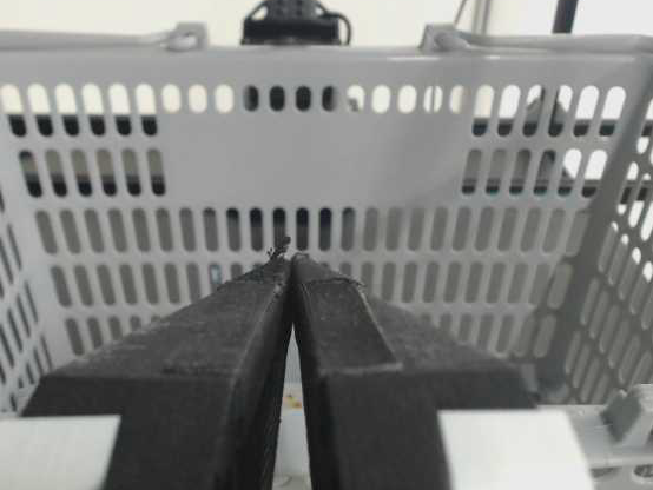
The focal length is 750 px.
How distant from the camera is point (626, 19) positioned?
1.11 m

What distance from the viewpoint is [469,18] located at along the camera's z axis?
1.07 metres

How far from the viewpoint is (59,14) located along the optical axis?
41.19 inches

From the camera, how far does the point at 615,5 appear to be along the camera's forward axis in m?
1.09

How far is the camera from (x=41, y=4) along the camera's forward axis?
1.04m
